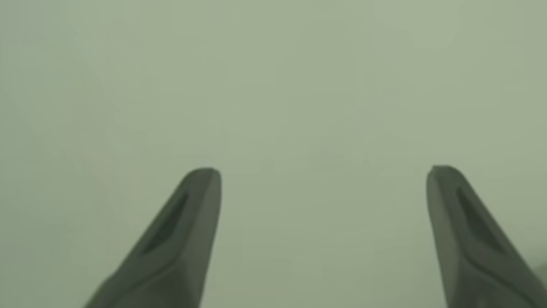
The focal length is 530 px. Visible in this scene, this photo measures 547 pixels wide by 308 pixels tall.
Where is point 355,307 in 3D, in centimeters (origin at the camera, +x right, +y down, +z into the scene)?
(9.1, 16.8, 55.7)

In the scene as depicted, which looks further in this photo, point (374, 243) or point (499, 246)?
point (374, 243)

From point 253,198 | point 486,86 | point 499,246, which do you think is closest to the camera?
point 499,246

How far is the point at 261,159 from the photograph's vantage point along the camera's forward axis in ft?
1.664

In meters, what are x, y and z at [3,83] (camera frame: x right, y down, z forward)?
(-0.253, -0.067, 0.533)

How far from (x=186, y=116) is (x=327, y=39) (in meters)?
0.154

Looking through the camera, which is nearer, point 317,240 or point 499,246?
point 499,246

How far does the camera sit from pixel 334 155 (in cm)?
48.9

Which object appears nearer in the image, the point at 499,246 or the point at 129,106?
the point at 499,246

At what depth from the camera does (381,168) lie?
19.04 inches

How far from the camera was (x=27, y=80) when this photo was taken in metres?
0.527

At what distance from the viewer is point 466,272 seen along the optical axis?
80 mm

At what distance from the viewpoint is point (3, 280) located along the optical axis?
0.640 metres

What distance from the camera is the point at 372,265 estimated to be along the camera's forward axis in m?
0.530

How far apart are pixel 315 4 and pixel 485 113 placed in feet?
0.577

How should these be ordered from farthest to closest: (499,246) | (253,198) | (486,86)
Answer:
(253,198), (486,86), (499,246)

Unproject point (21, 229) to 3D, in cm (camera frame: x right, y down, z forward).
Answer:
(-27.0, 8.3, 60.2)

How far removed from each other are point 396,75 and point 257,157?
15.4cm

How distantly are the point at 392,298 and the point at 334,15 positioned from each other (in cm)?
30.2

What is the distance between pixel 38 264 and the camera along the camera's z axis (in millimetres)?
619

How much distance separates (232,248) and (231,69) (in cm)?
19.2

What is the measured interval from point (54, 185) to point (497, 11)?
1.515ft

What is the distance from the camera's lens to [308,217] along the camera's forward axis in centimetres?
52.2
